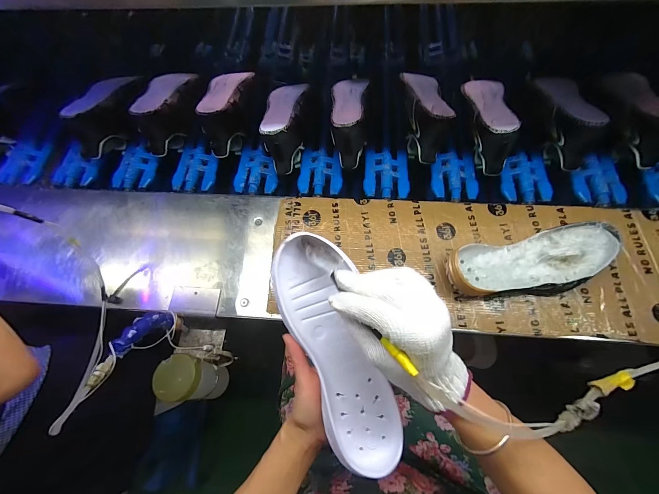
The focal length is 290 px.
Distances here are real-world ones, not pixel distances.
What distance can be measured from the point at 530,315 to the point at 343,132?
0.446 m

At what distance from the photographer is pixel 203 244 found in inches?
21.50

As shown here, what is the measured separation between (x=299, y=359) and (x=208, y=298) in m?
0.250

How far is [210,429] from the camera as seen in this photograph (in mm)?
1059

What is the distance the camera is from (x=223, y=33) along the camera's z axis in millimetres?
791

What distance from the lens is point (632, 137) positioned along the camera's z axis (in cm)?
55.6

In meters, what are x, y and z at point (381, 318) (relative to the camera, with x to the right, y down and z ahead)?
(0.043, 0.059, 0.240)

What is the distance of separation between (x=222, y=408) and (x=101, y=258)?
0.803 metres

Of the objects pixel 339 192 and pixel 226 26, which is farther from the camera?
pixel 226 26

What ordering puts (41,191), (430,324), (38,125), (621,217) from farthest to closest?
(38,125)
(41,191)
(621,217)
(430,324)

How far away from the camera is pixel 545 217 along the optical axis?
52.6 cm

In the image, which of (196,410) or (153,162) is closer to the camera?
(153,162)

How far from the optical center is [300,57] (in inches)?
29.50

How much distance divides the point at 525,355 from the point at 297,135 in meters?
1.089

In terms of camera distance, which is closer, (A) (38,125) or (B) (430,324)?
(B) (430,324)

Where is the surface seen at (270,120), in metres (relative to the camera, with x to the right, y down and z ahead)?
(-0.113, -0.244, 0.564)

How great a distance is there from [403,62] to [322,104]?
0.243 meters

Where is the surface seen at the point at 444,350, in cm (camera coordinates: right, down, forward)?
(9.7, 8.8, 24.9)

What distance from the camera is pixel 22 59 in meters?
0.747

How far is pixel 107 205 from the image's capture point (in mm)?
584

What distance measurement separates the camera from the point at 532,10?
26.19 inches

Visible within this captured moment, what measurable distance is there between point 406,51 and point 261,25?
402 mm

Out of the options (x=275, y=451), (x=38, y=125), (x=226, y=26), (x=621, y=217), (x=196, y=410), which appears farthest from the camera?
(x=196, y=410)
